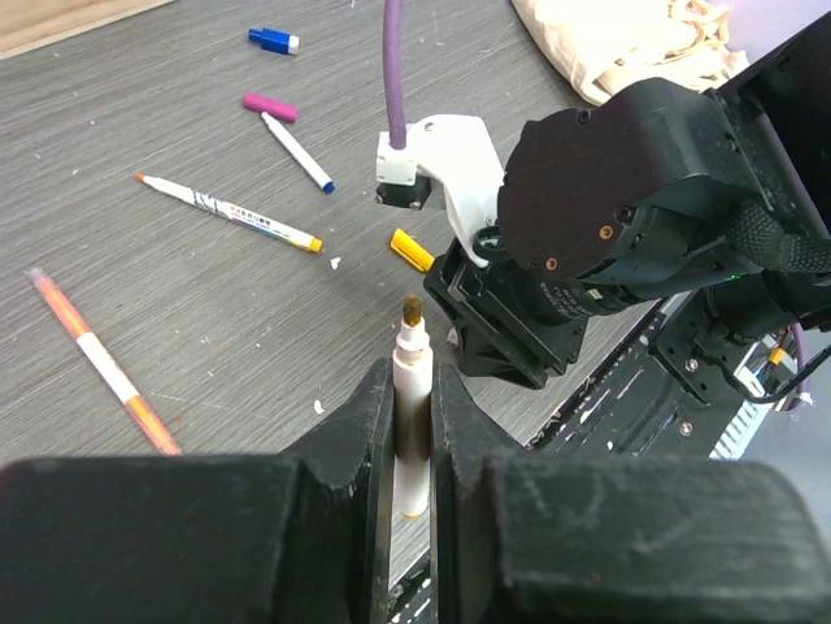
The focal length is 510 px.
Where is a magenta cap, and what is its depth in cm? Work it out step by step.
Pixel: (255, 103)
Edge pixels: (243, 98), (296, 116)
Apparent size = √((296 − 243)² + (116 − 98)²) = 56 px
Real size ≈ 4.2 cm
Depth = focal length × real size / apparent size = 510 × 4.2 / 56 = 38.2 cm
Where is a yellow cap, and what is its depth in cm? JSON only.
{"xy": [403, 243], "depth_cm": 38.7}
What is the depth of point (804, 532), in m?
0.03
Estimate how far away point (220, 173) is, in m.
0.37
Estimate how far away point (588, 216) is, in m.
0.16
